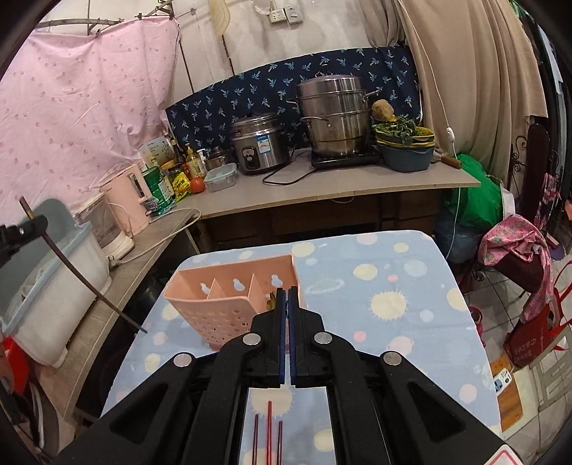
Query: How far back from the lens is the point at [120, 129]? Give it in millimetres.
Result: 764 mm
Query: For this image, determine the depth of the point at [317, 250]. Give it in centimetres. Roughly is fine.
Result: 51 cm
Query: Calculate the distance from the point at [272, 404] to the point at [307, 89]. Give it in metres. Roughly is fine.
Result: 0.92 m
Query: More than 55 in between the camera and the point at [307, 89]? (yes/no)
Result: no
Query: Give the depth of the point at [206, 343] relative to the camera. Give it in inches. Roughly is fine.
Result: 14 in
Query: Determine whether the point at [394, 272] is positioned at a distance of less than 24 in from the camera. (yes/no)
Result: yes
